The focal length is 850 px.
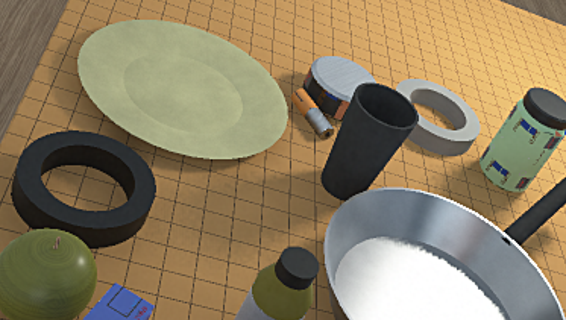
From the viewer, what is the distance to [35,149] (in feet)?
2.345

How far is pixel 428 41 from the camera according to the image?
1.183 m

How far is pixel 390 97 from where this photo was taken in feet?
2.727

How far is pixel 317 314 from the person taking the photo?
0.727 meters

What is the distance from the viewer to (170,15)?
98.3 centimetres

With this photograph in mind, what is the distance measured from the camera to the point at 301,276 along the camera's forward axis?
2.005 feet

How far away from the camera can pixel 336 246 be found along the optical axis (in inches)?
30.00

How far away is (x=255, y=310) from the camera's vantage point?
2.078ft

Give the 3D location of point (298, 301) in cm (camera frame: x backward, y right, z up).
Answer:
(-62.3, 1.2, -10.1)

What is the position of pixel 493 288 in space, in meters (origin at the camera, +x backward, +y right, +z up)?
(-0.825, 0.207, -0.126)

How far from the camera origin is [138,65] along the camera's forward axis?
0.883 meters

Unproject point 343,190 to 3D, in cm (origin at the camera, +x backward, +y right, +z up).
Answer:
(-84.0, 6.1, -3.0)
